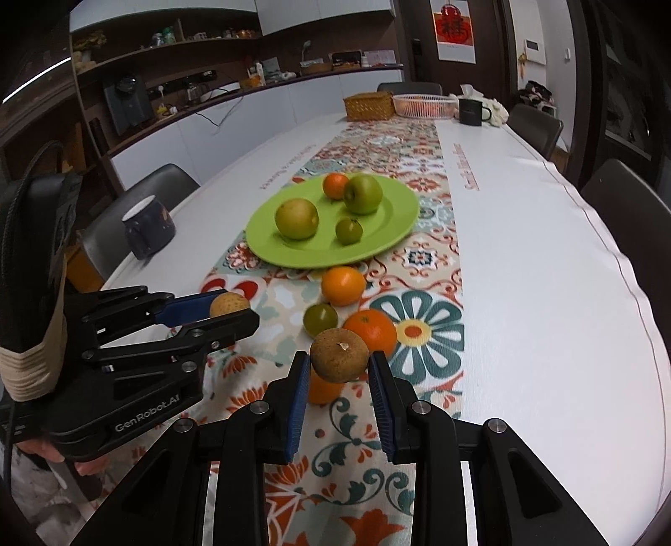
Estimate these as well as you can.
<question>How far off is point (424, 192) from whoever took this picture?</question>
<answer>Approximately 35.5 centimeters.</answer>
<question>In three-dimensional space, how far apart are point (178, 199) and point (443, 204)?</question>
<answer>Approximately 62.6 centimeters.</answer>
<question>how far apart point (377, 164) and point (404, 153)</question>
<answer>Approximately 8.5 centimeters.</answer>
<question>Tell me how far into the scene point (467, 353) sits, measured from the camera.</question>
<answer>Approximately 17.9 centimeters.</answer>
